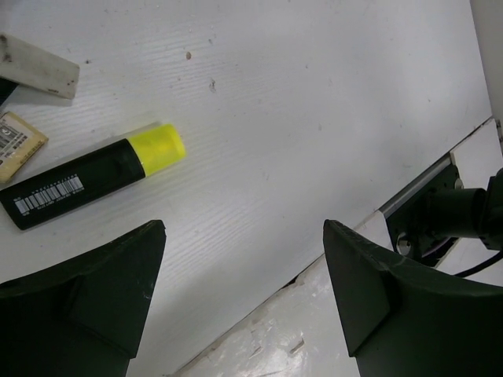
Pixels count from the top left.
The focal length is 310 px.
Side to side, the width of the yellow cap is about 1.2 in.
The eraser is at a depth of 6.3 in.
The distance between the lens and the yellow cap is 7.8 in.
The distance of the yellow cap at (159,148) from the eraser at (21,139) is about 2.9 in.
